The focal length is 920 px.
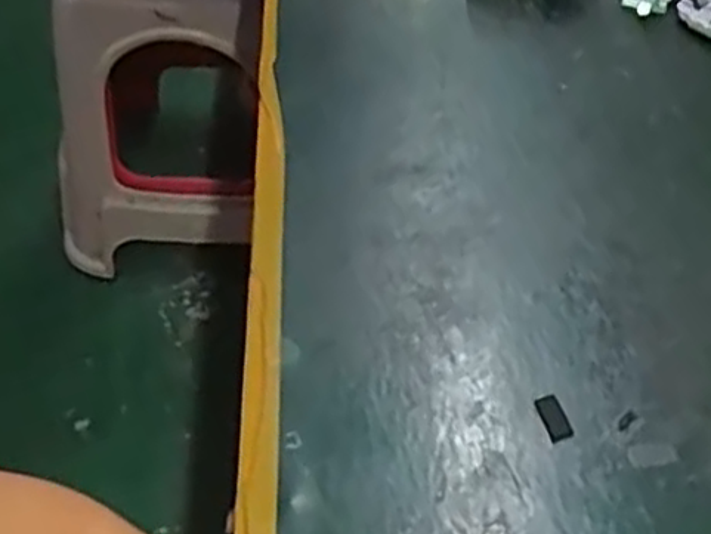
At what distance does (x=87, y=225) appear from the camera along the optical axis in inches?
49.68

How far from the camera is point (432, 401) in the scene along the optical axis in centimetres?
42.4

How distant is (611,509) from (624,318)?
0.337 ft

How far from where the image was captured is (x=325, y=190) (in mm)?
534

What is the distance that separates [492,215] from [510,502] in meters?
0.170

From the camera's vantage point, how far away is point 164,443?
1204mm

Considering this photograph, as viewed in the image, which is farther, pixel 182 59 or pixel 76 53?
pixel 182 59

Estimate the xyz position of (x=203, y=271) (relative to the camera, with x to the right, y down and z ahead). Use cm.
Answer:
(-21.0, 0.6, 130.0)

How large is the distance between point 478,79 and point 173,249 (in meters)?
0.778

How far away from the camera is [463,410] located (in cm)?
42.0

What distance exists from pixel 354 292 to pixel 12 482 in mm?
198

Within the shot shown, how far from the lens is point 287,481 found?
0.398m

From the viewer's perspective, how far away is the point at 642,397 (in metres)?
0.420

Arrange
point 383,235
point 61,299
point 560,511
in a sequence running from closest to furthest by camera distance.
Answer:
1. point 560,511
2. point 383,235
3. point 61,299

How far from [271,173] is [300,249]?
0.161ft

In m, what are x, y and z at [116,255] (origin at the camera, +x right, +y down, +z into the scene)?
(-0.330, -0.017, 1.307)

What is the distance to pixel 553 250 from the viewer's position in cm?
47.8

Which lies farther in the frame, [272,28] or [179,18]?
[179,18]

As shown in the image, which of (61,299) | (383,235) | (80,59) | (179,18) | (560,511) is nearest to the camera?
(560,511)

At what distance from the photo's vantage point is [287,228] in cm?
51.6

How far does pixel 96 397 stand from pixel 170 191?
28.3 cm

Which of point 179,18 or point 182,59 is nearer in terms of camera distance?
point 179,18

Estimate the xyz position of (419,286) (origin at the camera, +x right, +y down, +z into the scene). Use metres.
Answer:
(0.033, 0.010, 0.469)
